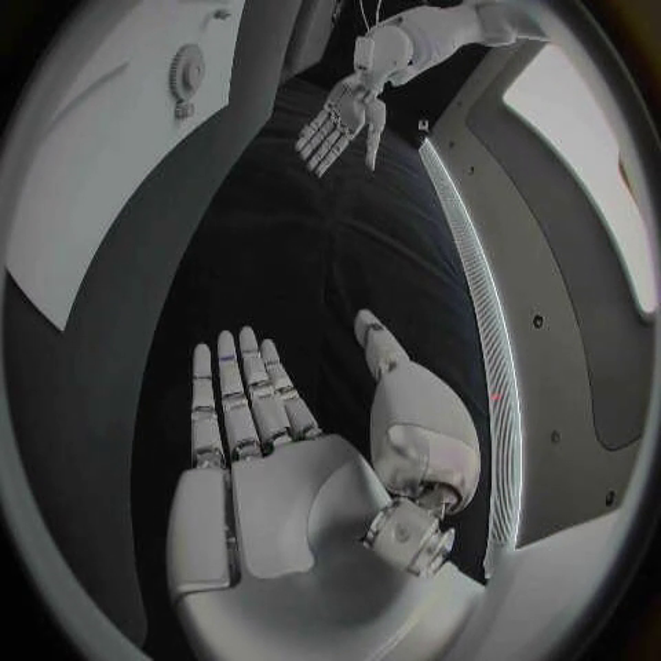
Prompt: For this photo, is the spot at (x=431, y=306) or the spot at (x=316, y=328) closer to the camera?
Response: the spot at (x=316, y=328)

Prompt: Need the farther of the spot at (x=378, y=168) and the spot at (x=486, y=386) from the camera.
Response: the spot at (x=378, y=168)

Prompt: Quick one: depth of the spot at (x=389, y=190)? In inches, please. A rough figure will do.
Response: 50 inches

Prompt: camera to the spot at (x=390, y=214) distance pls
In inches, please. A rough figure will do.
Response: 46 inches

